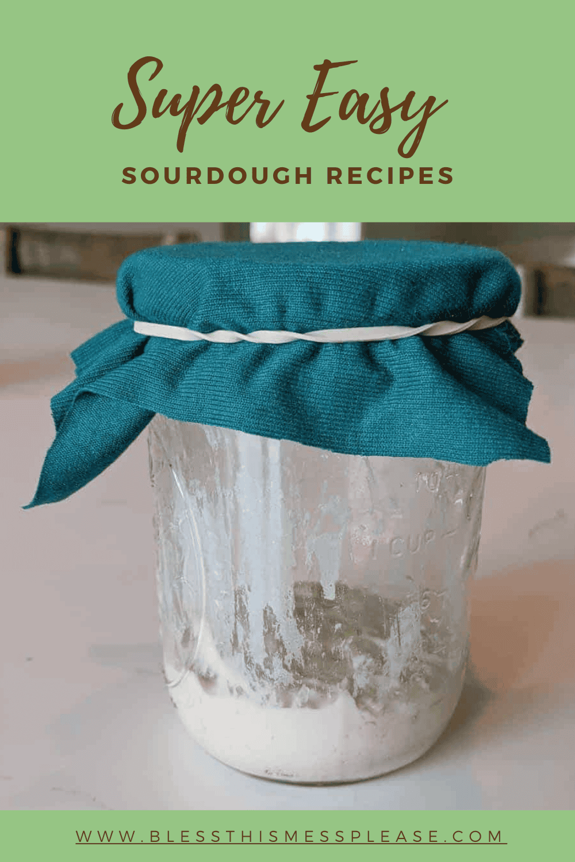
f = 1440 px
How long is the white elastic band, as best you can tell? 8.8 cm
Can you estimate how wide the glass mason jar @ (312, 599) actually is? 9.1 cm
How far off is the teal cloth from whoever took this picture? 33.7 cm
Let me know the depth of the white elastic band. 33.7 cm
